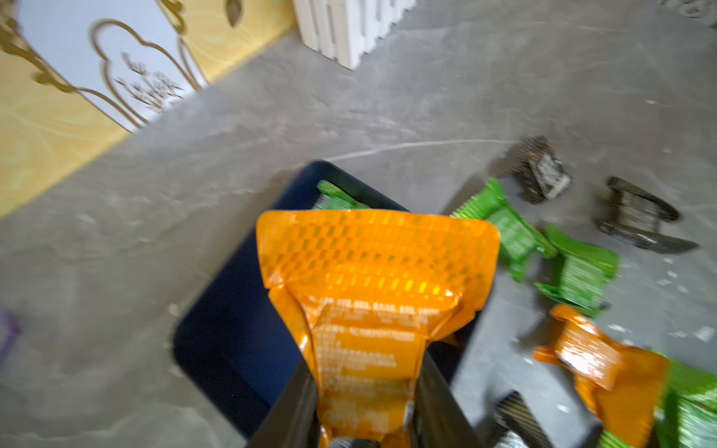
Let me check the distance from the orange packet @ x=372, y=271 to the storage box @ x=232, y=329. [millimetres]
Just about 219 mm.

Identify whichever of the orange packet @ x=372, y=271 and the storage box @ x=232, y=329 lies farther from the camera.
The farther one is the storage box.

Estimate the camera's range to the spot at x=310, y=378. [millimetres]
The camera is 75 mm from the spot at x=310, y=378.

